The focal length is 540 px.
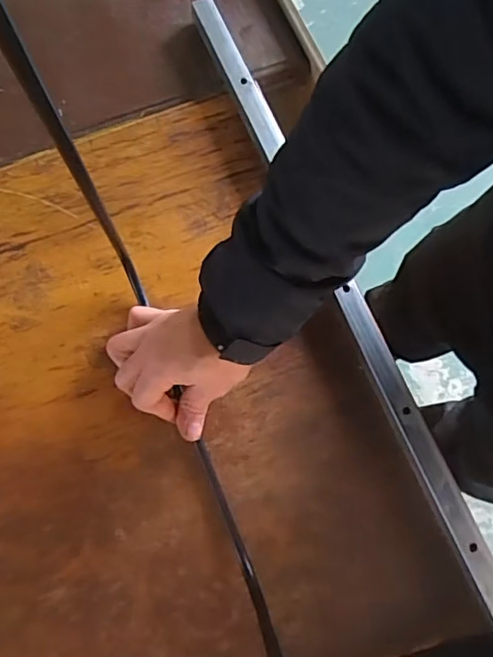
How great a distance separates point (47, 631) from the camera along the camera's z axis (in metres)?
0.50

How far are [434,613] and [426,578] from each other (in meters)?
0.03

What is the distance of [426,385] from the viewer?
1330 millimetres

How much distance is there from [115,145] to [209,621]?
0.49 metres

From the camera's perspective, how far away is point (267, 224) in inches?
16.06

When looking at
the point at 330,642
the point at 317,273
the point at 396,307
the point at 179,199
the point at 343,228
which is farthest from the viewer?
the point at 396,307

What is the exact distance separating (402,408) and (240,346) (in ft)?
0.60

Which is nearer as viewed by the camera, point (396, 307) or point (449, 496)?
point (449, 496)

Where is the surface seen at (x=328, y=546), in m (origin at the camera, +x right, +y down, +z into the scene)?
(0.076, 0.203, 0.534)

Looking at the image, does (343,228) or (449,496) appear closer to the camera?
(343,228)

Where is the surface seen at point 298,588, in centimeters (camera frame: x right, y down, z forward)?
(4.6, 23.5, 52.3)

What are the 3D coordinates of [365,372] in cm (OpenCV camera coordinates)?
(11.7, 4.1, 54.7)

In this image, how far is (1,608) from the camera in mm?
501

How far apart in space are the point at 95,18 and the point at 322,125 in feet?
1.48

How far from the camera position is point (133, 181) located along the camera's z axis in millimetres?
581

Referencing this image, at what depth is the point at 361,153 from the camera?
1.095 ft

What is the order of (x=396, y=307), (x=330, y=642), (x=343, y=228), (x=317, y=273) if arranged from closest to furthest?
1. (x=343, y=228)
2. (x=317, y=273)
3. (x=330, y=642)
4. (x=396, y=307)

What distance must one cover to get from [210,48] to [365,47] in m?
0.37

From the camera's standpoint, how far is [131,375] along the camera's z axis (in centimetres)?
50.4

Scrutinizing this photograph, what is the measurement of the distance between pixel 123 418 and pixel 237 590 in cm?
19.0

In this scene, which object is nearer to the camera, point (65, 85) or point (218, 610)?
point (218, 610)

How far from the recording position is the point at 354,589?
52.7cm

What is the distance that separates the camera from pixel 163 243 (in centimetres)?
57.1
